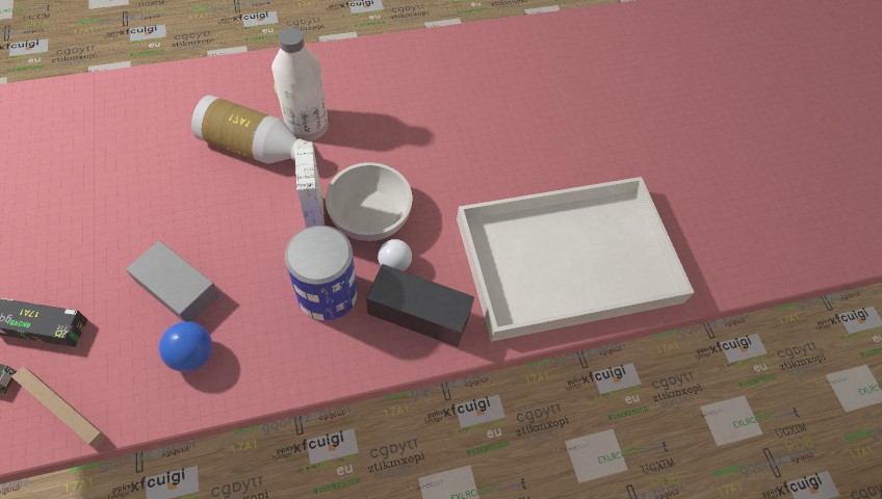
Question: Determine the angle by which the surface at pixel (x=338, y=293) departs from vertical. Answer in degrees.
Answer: 0

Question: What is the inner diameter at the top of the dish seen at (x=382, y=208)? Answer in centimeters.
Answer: 10.2

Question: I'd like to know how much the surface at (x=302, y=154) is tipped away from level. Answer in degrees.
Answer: 0

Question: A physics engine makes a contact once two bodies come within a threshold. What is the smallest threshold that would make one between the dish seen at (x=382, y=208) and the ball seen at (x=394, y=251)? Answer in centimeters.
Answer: 0.8

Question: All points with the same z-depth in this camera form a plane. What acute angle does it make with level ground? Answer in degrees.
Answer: 29

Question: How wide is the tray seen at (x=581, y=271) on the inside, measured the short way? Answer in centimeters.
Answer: 16.8

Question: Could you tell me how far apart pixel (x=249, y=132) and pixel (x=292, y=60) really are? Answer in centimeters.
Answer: 11.5

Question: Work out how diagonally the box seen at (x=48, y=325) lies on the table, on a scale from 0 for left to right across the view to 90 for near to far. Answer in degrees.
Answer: 8

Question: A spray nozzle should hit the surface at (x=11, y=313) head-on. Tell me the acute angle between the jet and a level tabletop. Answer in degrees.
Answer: 90

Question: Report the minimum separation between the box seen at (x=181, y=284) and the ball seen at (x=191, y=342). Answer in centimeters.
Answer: 1.0

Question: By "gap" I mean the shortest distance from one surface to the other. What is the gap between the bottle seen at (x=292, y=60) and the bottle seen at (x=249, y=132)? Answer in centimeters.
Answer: 0.6

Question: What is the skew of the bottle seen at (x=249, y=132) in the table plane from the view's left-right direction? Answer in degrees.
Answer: 21

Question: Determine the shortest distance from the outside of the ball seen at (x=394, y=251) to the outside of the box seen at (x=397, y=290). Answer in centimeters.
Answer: 0.7

